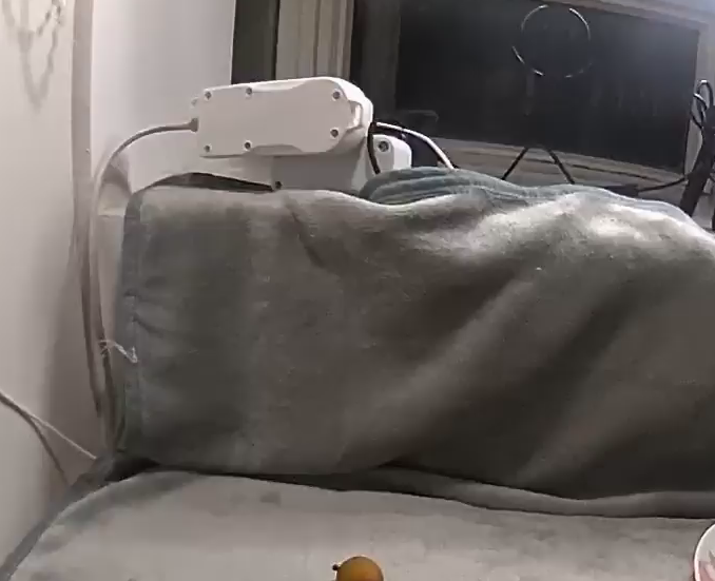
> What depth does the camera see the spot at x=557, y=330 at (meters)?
Roughly 0.394 meters from the viewpoint.
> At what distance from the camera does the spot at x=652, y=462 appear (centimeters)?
Roughly 41.3 centimeters.
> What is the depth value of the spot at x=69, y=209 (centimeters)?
42.6 centimeters, roughly.
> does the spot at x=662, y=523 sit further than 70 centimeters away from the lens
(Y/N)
N
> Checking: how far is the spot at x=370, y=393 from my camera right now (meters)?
Depth: 0.416 meters.
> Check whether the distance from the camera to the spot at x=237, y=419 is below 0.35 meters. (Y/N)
N
